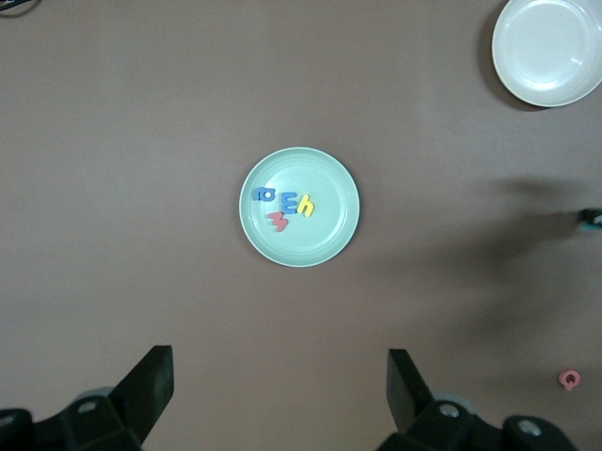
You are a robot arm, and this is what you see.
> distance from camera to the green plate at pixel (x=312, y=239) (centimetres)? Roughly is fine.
It's roughly 63 cm from the lens.
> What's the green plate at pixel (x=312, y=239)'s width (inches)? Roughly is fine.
Approximately 8 in.
